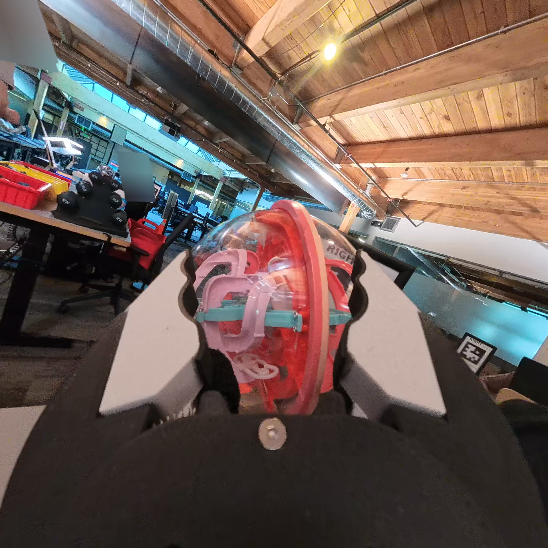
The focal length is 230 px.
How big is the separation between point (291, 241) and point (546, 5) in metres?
3.134

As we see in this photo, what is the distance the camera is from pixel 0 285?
168.4 centimetres

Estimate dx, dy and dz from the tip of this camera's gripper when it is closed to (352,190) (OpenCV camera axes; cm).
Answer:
(164.3, -174.2, 467.1)

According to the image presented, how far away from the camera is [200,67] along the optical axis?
9.349 feet

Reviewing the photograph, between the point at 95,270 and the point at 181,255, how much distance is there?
9.056 feet

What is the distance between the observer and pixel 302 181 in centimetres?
479.8

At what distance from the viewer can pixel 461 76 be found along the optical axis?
205.9cm

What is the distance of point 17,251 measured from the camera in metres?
2.130

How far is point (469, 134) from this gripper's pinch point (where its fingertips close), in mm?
4268

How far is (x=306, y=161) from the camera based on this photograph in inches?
162.95

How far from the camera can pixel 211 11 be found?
2290mm

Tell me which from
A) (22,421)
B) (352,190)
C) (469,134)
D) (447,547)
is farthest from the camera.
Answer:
(352,190)

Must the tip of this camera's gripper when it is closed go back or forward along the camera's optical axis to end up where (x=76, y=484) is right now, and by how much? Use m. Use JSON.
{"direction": "back", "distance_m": 0.106}

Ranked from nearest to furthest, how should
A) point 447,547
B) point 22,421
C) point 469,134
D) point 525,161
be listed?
point 447,547, point 22,421, point 525,161, point 469,134

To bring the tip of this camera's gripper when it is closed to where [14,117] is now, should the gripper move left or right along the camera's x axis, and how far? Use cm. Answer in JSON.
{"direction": "left", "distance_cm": 187.1}

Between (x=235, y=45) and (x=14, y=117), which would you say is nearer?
(x=14, y=117)

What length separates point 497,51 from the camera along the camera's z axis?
188.7cm

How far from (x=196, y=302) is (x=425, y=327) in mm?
93

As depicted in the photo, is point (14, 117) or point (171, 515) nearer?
point (171, 515)

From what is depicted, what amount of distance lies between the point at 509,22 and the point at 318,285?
3.225 meters

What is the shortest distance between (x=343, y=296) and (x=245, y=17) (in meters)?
4.196

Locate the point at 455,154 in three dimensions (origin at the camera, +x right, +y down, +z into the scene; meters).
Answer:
(2.441, -1.611, 3.094)

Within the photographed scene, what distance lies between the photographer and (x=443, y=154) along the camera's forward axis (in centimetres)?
320.7

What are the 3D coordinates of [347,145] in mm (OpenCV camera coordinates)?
(1483, -2605, 4658)

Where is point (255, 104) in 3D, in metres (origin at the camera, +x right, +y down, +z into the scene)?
(-0.266, -2.411, 3.277)

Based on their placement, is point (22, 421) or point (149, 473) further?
point (22, 421)

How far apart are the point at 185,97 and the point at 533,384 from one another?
4.610m
